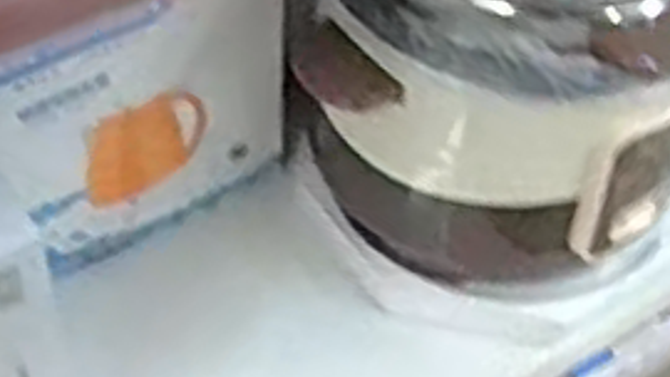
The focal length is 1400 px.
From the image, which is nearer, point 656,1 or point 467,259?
point 656,1

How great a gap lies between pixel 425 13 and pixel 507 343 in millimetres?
262

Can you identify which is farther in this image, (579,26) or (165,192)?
(165,192)

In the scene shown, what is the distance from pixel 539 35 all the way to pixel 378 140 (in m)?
0.126

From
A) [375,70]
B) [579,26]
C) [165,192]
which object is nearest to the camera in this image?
[579,26]

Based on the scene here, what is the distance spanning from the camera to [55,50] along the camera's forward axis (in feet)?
2.614

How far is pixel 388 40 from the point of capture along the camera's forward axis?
0.778 m

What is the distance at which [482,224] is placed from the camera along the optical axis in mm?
961

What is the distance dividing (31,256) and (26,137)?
0.573 ft

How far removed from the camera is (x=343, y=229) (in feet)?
3.188

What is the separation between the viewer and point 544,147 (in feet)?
2.723

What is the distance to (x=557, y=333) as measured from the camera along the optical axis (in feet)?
3.022

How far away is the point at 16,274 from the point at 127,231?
28.6cm

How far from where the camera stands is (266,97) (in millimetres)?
947

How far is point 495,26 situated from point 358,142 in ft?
0.405

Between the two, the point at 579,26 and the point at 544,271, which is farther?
the point at 544,271

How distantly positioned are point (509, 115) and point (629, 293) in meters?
0.179

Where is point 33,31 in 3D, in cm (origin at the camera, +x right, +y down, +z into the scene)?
(-11.0, -5.8, 51.8)

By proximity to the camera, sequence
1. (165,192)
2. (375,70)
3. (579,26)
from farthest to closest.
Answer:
(165,192)
(375,70)
(579,26)

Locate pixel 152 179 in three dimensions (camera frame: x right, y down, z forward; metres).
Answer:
(-0.114, -0.006, 0.891)

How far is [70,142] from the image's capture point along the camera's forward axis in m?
0.836

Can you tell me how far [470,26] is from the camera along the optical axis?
76.3 centimetres

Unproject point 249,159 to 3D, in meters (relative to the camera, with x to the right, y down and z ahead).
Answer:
(-0.059, -0.020, 0.971)
